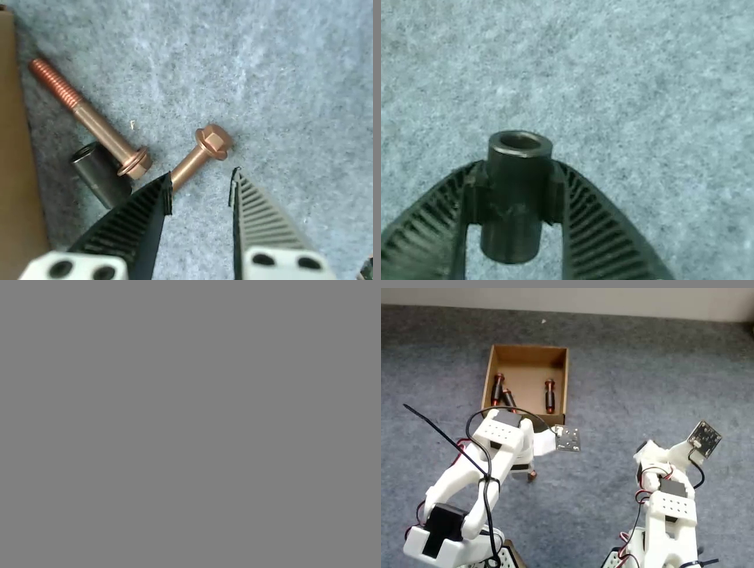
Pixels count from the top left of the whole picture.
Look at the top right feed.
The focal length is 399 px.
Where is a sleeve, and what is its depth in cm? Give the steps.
Pixel: (512, 220)
Edges: (517, 131), (517, 263)
Apparent size = 263 - 131 = 132 px
True size ≈ 3.8 cm
Distance from the camera = focal length × true size / apparent size = 399 × 3.8 / 132 = 11.5 cm
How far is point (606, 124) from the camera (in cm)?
15.7
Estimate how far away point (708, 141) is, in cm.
14.4
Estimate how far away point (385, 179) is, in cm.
18.6
